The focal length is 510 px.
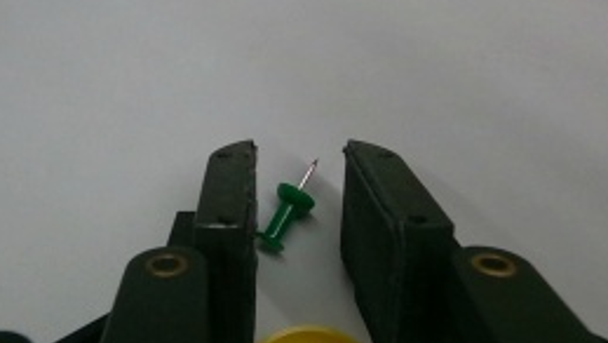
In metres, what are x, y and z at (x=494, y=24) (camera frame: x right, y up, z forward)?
(0.052, 0.041, 0.144)

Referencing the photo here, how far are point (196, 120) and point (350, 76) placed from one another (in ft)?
0.136

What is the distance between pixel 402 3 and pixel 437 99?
3.4 centimetres

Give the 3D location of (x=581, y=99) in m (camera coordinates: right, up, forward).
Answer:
(0.069, 0.018, 0.134)

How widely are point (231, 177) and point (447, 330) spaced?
0.126 ft

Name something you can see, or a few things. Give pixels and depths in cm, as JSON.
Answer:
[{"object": "green pushpin", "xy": [285, 214], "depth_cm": 11.0}]

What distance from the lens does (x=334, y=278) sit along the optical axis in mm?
108

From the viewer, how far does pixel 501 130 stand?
0.128m

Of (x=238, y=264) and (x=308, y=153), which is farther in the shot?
(x=308, y=153)

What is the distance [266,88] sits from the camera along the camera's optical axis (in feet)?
0.426

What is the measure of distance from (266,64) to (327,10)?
1.02 inches

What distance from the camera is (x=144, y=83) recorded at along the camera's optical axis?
0.128m

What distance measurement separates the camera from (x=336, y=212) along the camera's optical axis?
0.115m

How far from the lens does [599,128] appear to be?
0.130 m

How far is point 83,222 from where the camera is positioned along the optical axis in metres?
0.110

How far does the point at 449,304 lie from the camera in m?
0.068

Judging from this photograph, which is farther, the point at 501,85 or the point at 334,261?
the point at 501,85

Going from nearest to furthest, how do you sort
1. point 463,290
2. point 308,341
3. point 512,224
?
point 463,290 → point 308,341 → point 512,224
